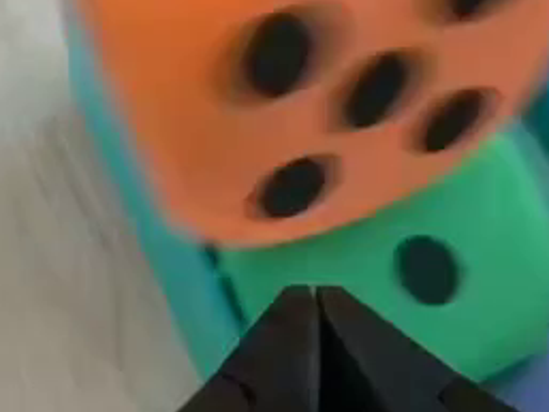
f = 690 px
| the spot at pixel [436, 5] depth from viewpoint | 0.101 meters |
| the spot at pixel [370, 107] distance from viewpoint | 0.113 meters |
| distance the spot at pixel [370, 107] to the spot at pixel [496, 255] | 0.068 meters |
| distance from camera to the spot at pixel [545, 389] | 0.165 meters |
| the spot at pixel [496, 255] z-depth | 0.164 meters |
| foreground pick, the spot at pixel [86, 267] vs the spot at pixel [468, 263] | the spot at pixel [468, 263] |
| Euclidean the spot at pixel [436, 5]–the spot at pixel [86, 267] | 0.152 meters |
